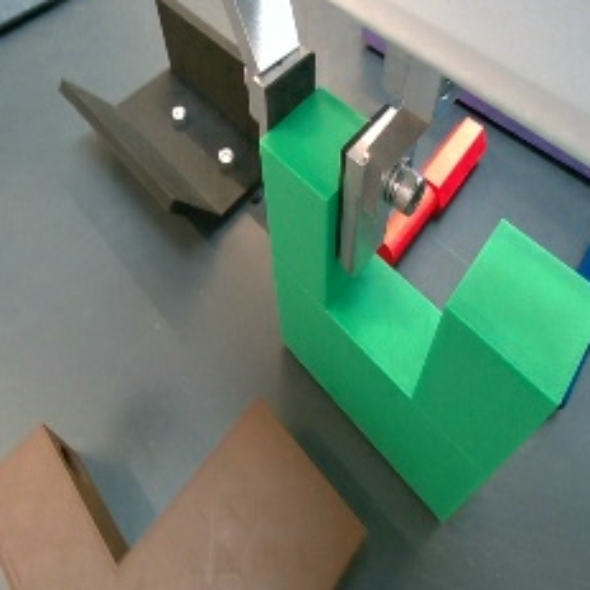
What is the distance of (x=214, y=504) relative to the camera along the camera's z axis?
0.501 ft

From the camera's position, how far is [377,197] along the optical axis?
4.67 inches

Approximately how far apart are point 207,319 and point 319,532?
11.1 cm

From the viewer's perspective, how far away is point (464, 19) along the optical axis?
0.06 meters

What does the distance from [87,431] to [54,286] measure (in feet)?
0.26

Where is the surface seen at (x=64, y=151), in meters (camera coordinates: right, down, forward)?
(-0.166, -0.078, 0.285)

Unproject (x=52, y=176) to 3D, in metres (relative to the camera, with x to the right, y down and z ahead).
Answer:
(-0.168, -0.062, 0.275)

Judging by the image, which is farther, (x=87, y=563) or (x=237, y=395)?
(x=237, y=395)

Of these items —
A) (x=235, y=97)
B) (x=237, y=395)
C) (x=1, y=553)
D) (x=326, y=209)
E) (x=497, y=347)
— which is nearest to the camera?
(x=497, y=347)

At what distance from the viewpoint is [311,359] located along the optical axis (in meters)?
0.20

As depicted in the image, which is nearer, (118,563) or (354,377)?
(118,563)

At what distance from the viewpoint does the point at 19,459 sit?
0.16 metres

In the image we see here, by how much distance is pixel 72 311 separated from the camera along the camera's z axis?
0.749ft

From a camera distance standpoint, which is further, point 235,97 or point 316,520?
point 235,97

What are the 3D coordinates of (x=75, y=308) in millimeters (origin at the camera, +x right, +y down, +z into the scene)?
(-127, 6, 229)

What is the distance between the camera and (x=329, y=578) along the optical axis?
0.14m

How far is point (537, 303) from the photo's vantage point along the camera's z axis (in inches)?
4.14

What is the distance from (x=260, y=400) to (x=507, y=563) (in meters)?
0.12

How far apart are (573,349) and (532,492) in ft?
0.35

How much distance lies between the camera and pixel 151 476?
0.19 meters

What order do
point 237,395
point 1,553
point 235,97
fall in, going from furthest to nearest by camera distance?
point 235,97
point 237,395
point 1,553

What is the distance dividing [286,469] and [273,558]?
0.080 feet

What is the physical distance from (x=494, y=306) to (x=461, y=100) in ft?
0.75
